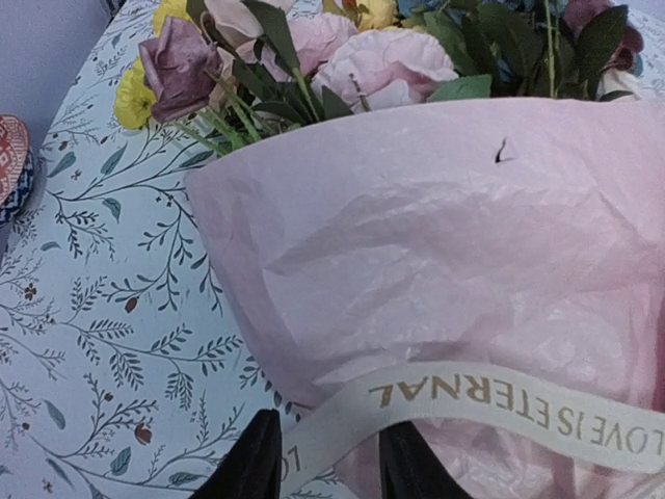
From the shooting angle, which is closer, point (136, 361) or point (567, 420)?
point (567, 420)

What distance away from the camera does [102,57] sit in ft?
0.989

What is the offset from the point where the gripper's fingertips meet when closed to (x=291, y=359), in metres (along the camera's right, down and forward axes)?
(-0.013, -0.013, 0.023)

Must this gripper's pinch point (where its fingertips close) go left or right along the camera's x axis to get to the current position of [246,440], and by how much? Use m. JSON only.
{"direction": "left", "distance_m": 0.020}

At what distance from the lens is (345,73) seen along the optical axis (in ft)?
0.463

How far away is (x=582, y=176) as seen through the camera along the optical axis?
0.110 meters

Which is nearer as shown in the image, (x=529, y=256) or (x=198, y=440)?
(x=529, y=256)

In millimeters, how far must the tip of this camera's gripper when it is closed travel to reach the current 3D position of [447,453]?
53

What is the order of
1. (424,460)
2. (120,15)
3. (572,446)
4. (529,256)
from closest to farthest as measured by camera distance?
(424,460) → (572,446) → (529,256) → (120,15)

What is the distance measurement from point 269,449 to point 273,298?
0.050 m

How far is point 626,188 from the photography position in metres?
0.111

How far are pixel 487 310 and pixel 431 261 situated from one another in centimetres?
3.1

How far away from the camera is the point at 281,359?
119mm

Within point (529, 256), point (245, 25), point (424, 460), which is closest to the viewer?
point (424, 460)

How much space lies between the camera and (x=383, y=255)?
0.379 feet

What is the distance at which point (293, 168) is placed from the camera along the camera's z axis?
0.366 ft

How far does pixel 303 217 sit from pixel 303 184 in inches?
0.42

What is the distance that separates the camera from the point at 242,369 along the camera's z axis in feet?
0.597

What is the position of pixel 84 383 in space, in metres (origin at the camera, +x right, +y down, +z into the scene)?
(-0.156, 0.088, 0.177)

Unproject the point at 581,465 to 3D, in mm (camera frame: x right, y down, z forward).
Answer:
(90, 79, 87)

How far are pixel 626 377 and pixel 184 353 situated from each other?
22.2 cm

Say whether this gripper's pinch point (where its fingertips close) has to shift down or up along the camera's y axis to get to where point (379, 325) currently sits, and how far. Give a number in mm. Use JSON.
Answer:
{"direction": "up", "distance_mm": 25}

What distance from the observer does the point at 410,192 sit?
0.360ft

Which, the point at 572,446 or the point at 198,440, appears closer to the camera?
the point at 572,446

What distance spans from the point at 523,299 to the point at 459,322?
3.0 cm

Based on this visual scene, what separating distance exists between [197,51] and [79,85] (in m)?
0.259

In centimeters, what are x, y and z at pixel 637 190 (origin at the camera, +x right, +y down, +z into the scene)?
(13.2, -2.3, 11.1)
